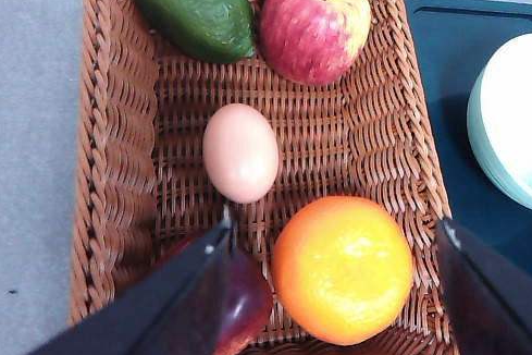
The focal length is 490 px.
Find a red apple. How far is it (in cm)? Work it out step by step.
Pixel: (316, 14)
Opposite edges: (262, 8), (364, 42)
Apparent size = √((364 - 262)² + (42 - 8)²) = 108 px
Real size ≈ 6.7 cm
Distance from the camera = focal length × real size / apparent size = 490 × 6.7 / 108 = 30.4 cm
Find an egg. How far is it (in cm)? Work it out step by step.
Pixel: (240, 145)
Opposite edges: (233, 103), (247, 202)
Apparent size = √((247 - 233)² + (202 - 103)²) = 100 px
Real size ≈ 6.0 cm
Distance from the camera = focal length × real size / apparent size = 490 × 6.0 / 100 = 29.4 cm
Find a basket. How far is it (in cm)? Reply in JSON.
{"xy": [354, 136], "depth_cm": 35.0}
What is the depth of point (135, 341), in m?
0.076
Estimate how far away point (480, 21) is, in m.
0.449
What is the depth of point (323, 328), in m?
0.253
